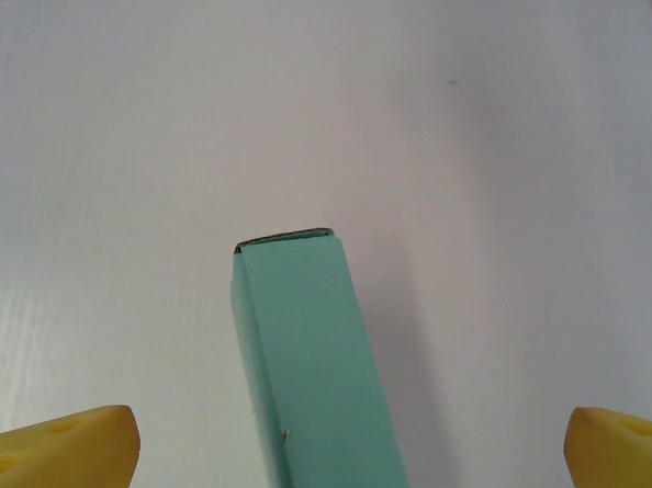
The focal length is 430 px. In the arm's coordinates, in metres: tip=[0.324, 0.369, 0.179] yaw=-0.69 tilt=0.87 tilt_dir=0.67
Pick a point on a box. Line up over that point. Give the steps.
Box: at (327, 435)
Where the gripper would land: (322, 429)
Error right in the picture ≈ 0.002 m
Error up in the picture ≈ -0.002 m
Picture right, in the arm's axes = (cos(yaw), sin(yaw)) = (cos(-0.69), sin(-0.69)) = (0.771, -0.637)
Picture up, in the arm's axes = (-sin(yaw), cos(yaw)) = (0.637, 0.771)
Move = error right × picture right + error up × picture up = 0.002 × (0.771, -0.637) + (-0.002) × (0.637, 0.771) = (0.000, -0.003) m
New position = tip + move = (0.324, 0.369) + (0.000, -0.003) = (0.324, 0.366) m
Distance to move = √(0.000² + (-0.003)²) = 0.003 m
Lined up to begin with (within 0.02 m)? 0.003 < 0.02, so yes
